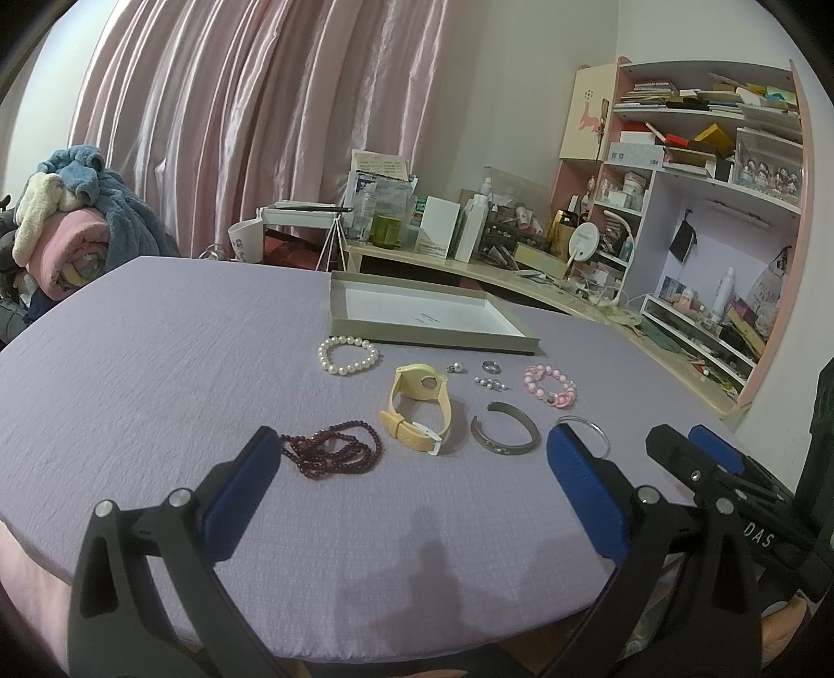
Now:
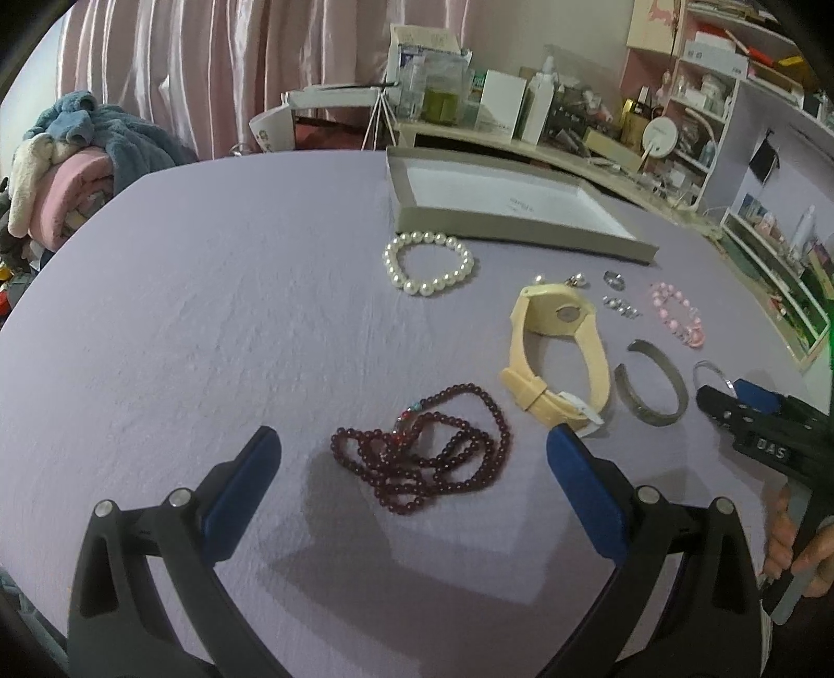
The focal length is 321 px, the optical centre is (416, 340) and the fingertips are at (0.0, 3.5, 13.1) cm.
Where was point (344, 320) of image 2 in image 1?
[290, 383]
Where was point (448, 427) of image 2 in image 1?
[344, 440]
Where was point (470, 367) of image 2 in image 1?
[365, 414]
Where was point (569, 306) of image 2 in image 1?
[428, 377]
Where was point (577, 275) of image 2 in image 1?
[455, 364]
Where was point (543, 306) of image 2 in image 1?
[412, 378]
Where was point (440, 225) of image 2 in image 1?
[359, 332]
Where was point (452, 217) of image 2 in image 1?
[369, 327]
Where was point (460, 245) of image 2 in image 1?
[371, 346]
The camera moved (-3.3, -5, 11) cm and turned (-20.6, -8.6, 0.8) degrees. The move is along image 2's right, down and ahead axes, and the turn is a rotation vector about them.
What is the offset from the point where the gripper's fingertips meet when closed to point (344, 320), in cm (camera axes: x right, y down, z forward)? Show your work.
Match in image 1: (290, 383)
Lens distortion: too large to triangulate
Depth by eye ≈ 18.1 cm
Right of the camera = (x − centre x) × depth / focal length = (344 − 416) × 18.1 / 321 = -4.1 cm
Down from the camera = (y − centre y) × depth / focal length = (320 − 340) × 18.1 / 321 = -1.1 cm
Offset = (right, down, depth) − fingertips = (-4.1, -1.1, 18.1) − (0.0, 3.5, 13.1) = (-4.1, -4.6, 5.0) cm
Would the fingertips close on that exact spot? no
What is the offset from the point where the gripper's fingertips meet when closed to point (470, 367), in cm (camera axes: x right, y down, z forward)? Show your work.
Match in image 1: (365, 414)
Lens distortion: small
With the camera's turn undone = (365, 414) rotated by (20.6, 8.6, -0.8) degrees = (415, 297)
Parallax in y = 297 − 367 = -70 px
Pixels from centre = 297 − 340 = -43 px
Depth = (focal length × move down − pixels from centre × move ahead) / parallax = (321 × (-5) − (-43) × 11) / (-70) = (-1605 − (-473)) / (-70) = -1132 / (-70) = 16.2 cm
Right of the camera = (x − centre x) × depth / focal length = (470 − 416) × 16.2 / 321 = 2.7 cm
Down from the camera = (y − centre y) × depth / focal length = (367 − 340) × 16.2 / 321 = 1.4 cm
Offset = (right, down, depth) − fingertips = (2.7, 1.4, 16.2) − (0.0, 3.5, 13.1) = (2.7, -2.1, 3.1) cm
Would the fingertips close on that exact spot? no
